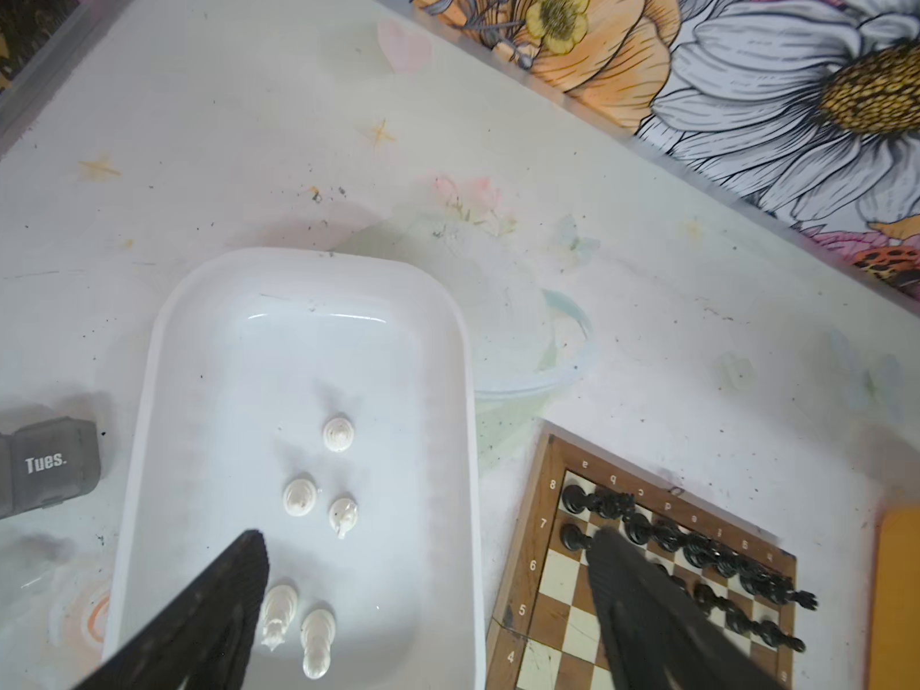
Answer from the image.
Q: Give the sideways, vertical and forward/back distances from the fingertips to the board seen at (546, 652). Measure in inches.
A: 3.0 right, 7.7 down, 2.9 forward
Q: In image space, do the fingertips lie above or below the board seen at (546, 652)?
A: above
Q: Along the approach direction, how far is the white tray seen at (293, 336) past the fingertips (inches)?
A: 6.8
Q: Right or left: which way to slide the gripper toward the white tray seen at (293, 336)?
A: left
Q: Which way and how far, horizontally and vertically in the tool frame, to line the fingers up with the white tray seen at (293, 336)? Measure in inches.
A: 3.6 left, 1.3 down
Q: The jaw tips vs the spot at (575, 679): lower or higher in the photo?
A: higher
